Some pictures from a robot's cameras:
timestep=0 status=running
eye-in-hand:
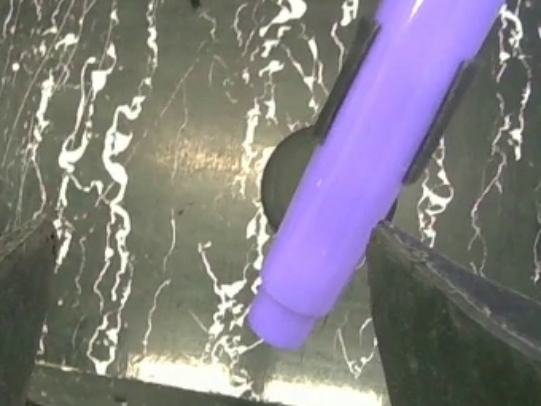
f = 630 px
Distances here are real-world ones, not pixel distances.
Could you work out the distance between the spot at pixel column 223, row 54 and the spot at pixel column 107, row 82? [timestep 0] around 10.9 centimeters
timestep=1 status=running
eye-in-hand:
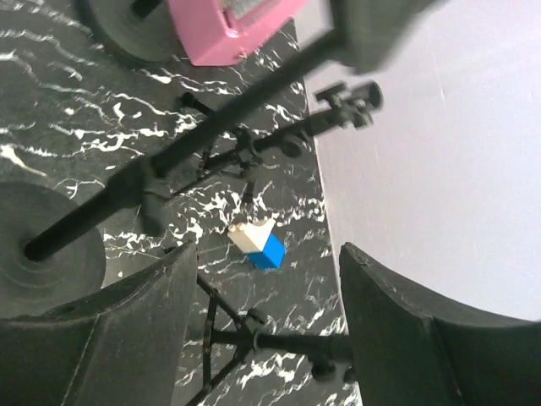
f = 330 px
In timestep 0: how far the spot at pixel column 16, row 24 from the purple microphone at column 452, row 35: around 48.4 centimeters
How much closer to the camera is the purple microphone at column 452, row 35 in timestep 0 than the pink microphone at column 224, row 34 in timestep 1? 20.6 centimeters
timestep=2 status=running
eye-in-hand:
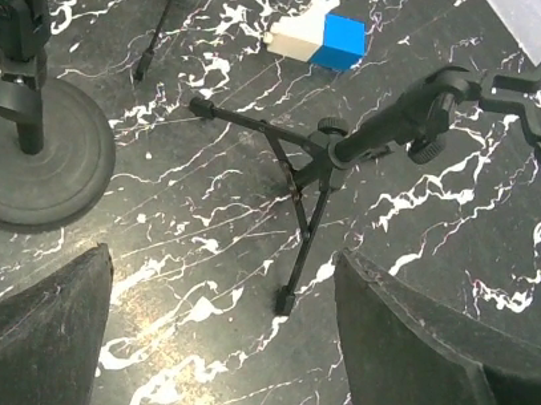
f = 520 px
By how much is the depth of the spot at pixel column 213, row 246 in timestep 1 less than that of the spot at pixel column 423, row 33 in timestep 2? 12.4 centimeters
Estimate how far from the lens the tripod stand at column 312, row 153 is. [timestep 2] around 36.3 centimeters
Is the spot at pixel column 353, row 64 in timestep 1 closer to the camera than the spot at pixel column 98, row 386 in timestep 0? yes
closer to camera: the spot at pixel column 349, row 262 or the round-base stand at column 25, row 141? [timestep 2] the spot at pixel column 349, row 262
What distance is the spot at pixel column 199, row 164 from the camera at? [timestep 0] around 54.8 centimeters
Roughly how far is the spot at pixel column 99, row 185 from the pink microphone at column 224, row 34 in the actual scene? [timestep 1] around 22.9 centimeters
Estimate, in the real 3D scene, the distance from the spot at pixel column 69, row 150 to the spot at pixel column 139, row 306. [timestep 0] around 15.2 centimeters
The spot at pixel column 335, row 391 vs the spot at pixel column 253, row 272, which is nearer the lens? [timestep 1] the spot at pixel column 253, row 272
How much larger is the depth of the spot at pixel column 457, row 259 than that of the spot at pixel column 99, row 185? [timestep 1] around 20.6 centimeters
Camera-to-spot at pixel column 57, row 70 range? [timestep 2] around 37.9 centimeters
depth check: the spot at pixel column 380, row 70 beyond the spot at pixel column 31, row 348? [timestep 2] yes
